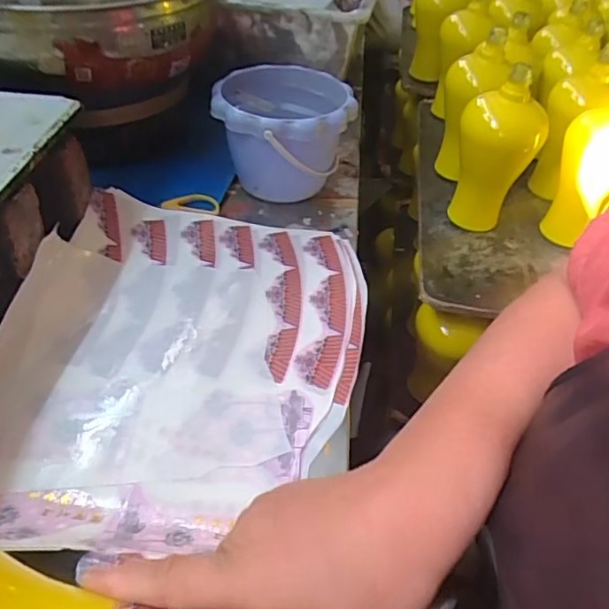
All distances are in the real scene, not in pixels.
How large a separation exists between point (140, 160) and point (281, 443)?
1.455 feet

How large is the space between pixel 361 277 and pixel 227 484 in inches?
10.29

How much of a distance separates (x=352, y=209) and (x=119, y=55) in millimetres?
299

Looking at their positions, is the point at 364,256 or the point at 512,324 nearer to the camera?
the point at 512,324

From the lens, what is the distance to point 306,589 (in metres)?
0.217

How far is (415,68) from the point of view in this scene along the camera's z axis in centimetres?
123.2

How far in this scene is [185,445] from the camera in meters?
0.396

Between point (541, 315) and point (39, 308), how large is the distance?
381mm

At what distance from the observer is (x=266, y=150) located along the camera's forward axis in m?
0.573

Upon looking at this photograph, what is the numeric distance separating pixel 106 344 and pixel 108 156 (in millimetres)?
290

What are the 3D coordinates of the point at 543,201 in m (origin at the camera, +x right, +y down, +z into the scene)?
(0.371, -0.160, 0.839)

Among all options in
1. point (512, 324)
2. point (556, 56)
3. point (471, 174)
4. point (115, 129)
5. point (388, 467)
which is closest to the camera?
point (388, 467)

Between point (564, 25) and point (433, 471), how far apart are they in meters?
0.981

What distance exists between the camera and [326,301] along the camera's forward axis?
523 millimetres

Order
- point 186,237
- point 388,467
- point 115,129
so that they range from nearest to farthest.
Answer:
point 388,467
point 186,237
point 115,129

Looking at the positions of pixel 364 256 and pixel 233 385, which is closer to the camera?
pixel 233 385

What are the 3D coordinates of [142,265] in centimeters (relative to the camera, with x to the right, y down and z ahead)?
(-16.2, -3.9, 54.2)

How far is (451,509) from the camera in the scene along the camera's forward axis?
238mm

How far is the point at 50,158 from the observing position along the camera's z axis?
1.485ft

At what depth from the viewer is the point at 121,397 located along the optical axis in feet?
1.383

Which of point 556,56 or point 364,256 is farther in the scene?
point 364,256

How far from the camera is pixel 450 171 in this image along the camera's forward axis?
89.0 cm

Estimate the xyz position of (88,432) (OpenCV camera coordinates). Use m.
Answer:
(-0.159, 0.094, 0.399)
